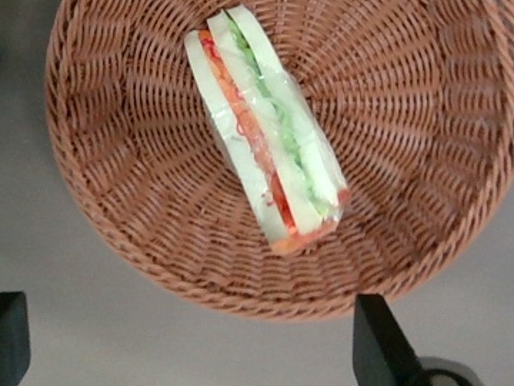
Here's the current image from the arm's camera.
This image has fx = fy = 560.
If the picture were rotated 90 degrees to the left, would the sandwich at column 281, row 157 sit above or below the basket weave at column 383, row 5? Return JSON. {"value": "below"}
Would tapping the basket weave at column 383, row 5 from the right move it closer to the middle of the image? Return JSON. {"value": "yes"}
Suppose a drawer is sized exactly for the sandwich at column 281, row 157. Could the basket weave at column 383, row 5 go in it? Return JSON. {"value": "no"}
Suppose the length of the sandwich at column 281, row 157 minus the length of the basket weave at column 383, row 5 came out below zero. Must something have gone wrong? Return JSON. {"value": "no"}
